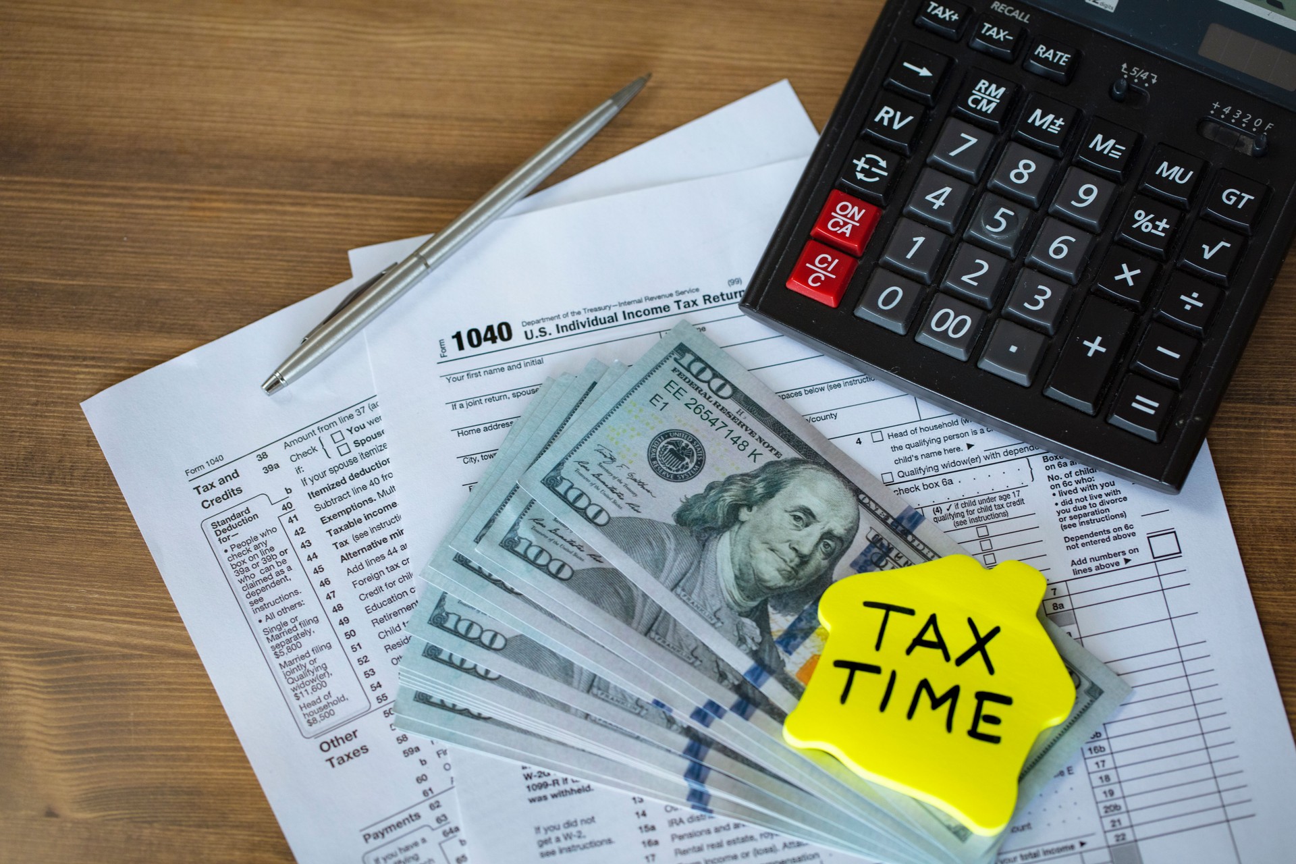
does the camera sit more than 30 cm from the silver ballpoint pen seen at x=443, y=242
Yep.
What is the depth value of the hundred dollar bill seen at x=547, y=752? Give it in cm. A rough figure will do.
35 cm.
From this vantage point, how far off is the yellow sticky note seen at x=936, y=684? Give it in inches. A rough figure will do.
13 in.
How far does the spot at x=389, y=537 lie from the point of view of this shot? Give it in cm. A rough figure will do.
37 cm.
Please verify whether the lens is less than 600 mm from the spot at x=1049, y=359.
Yep.
